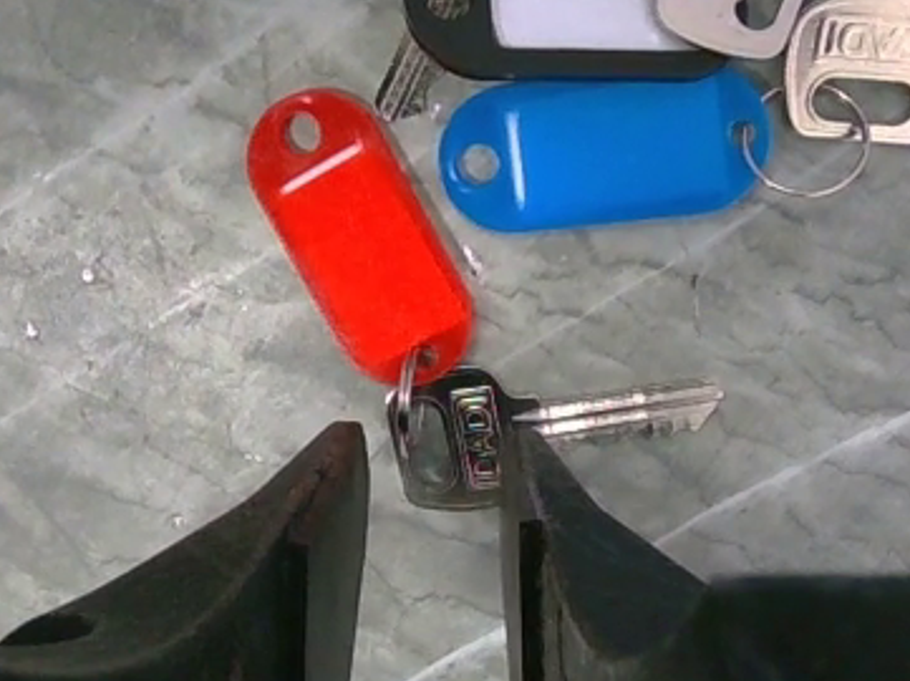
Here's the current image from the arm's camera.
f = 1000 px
[request] Seen from the reverse side of a transparent slide of this photo, which side of the red key tag near <331, 185> is the blue key near <538, 155> on: left or right? Return JSON.
[reply] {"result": "left"}
[request] Sweeping across the image from its left edge, which of the blue key near <538, 155> or the red key tag near <331, 185> would the gripper draw level with first? Return JSON.
[reply] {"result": "the red key tag"}
